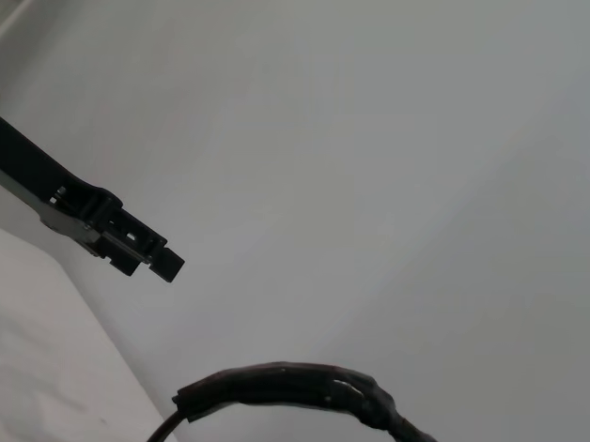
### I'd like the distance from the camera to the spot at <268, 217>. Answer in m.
0.612m

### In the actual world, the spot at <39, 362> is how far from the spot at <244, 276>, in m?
0.205m

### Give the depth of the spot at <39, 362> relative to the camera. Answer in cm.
50.4cm

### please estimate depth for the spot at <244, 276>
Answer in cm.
59.9cm

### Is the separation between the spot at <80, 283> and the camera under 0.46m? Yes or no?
no

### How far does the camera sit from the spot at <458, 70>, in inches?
21.9in

